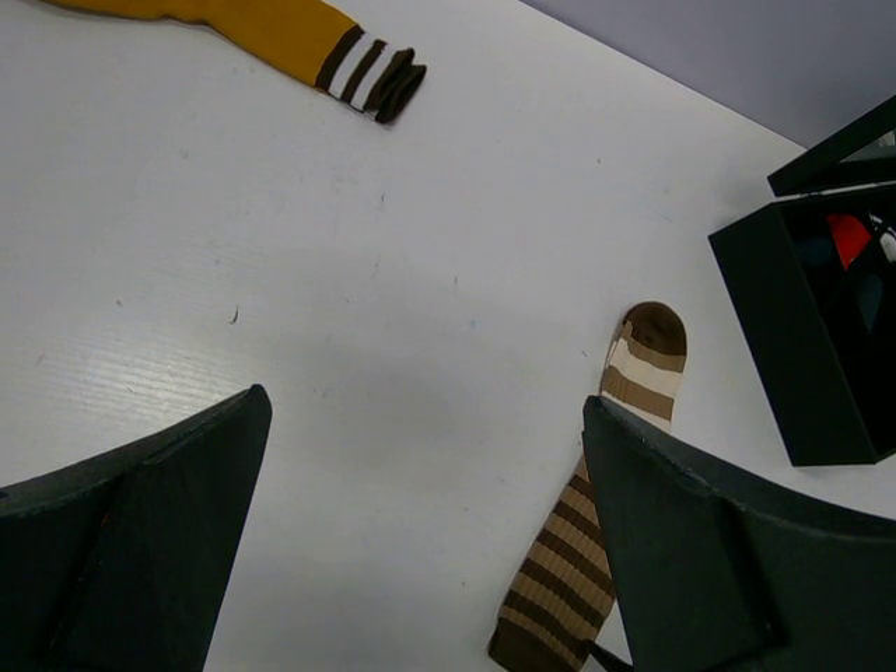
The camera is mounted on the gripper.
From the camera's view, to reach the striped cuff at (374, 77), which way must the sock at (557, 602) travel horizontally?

left

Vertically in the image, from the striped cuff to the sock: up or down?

down

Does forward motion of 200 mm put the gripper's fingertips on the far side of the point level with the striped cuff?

No

